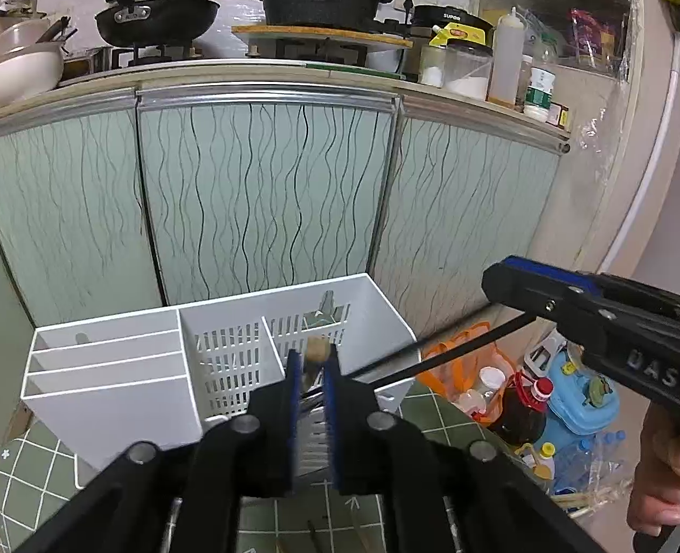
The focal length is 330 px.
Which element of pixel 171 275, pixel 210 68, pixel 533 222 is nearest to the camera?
pixel 210 68

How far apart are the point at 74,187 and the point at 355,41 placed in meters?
0.687

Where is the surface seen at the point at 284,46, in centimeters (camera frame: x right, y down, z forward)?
(-12.4, -57.7, 67.5)

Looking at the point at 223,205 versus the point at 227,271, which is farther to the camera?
the point at 227,271

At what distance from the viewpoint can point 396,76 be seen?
0.555m

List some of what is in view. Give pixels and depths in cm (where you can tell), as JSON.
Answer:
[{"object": "green checked cloth", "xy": [37, 465]}, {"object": "wooden chopstick", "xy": [317, 349], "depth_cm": 12.8}, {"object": "blue container", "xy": [582, 396], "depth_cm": 63.8}, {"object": "white utensil holder", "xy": [113, 384], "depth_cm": 13.6}, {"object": "orange bag", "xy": [464, 362]}]

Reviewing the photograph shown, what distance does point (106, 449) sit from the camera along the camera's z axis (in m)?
0.153

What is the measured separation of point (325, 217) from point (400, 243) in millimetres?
166

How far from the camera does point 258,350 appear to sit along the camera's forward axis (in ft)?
0.787

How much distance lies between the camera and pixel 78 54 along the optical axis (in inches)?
21.32

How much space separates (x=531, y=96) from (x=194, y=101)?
0.707 metres

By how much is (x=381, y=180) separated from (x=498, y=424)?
552 mm

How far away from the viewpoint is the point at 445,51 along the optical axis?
1.834 ft

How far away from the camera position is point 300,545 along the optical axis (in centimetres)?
21.9

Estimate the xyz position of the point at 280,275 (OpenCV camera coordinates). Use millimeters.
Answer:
(-123, -3, 685)

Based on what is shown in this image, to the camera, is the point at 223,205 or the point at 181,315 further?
the point at 223,205

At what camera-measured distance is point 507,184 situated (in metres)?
0.637

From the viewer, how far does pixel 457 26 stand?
0.655 meters
